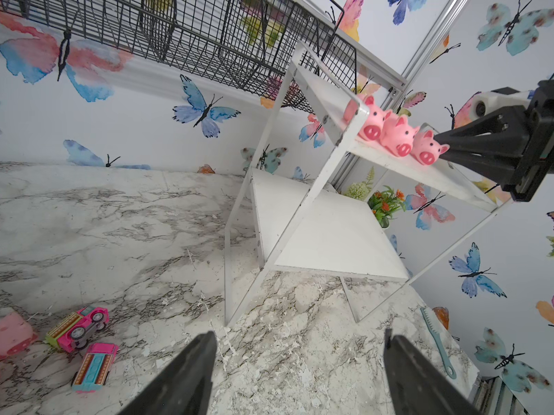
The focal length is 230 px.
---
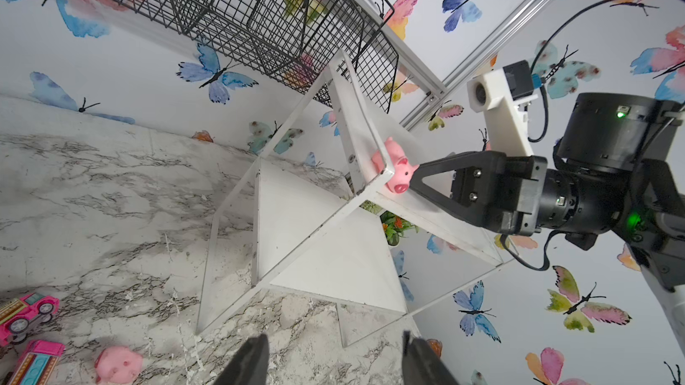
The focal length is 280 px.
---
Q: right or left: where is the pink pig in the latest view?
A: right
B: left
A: B
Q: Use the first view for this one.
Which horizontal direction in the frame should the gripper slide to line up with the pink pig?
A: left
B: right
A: B
